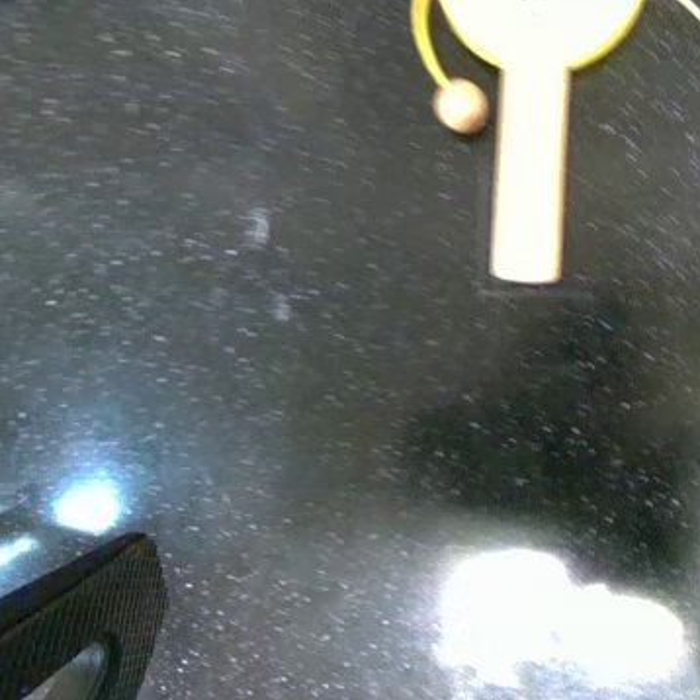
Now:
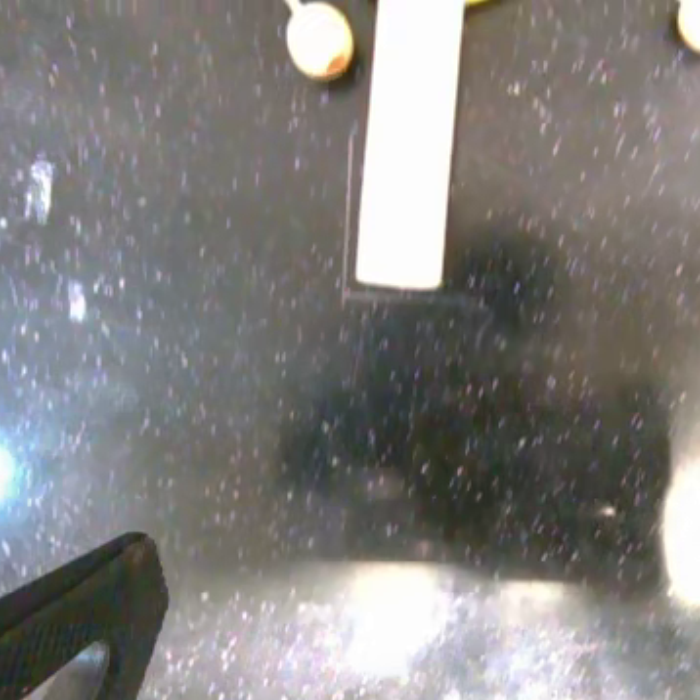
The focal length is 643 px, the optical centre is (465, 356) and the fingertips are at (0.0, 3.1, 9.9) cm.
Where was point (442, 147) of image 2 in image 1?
[555, 173]
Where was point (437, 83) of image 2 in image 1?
[548, 129]
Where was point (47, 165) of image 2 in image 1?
[264, 210]
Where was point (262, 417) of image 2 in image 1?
[419, 391]
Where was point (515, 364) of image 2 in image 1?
[618, 342]
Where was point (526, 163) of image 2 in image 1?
[620, 184]
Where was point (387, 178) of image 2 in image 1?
[513, 198]
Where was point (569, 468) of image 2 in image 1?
[668, 426]
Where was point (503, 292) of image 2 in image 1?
[606, 284]
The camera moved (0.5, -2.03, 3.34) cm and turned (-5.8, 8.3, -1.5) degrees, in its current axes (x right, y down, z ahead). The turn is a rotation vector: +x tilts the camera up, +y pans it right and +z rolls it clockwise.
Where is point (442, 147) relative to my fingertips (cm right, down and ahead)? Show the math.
Same point in image 1: (555, 173)
Lens distortion: small
Corrected for the turn = (555, 173) rotated by (5.8, -8.3, 1.5) degrees = (468, 104)
Disparity in y = 104 - 147 = -43 px
Pixels from centre = 104 - 356 = -252 px
Depth = (focal length * move down - pixels from centre * move ahead) / disparity = (643 * (-2.03) - (-252) * 3.34) / (-43) = (-1305.29 - (-841.68)) / (-43) = -463.61 / (-43) = 10.8 cm
Right of the camera = (x - centre x) * depth / focal length = (442 - 465) * 10.8 / 643 = -0.4 cm
Down from the camera = (y - centre y) * depth / focal length = (147 - 356) * 10.8 / 643 = -3.5 cm
Offset = (right, down, depth) - fingertips = (-0.4, -3.5, 10.8) - (0.0, 3.1, 9.9) = (-0.4, -6.6, 0.9) cm
Between the fingers? no
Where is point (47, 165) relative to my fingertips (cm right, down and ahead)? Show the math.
Same point in image 1: (264, 210)
Lens distortion: small
Corrected for the turn = (264, 210) rotated by (5.8, -8.3, 1.5) degrees = (153, 121)
Disparity in x = 153 - 47 = 106 px
Pixels from centre = 153 - 465 = -312 px
Depth = (focal length * move right - pixels from centre * move ahead) / disparity = (643 * 0.5 - (-312) * 3.34) / 106 = (321.5 - (-1042.08)) / 106 = 1363.58 / 106 = 12.9 cm
Right of the camera = (x - centre x) * depth / focal length = (47 - 465) * 12.9 / 643 = -8.4 cm
Down from the camera = (y - centre y) * depth / focal length = (165 - 356) * 12.9 / 643 = -3.8 cm
Offset = (right, down, depth) - fingertips = (-8.4, -3.8, 12.9) - (0.0, 3.1, 9.9) = (-8.4, -6.9, 3.0) cm
Between the fingers? no
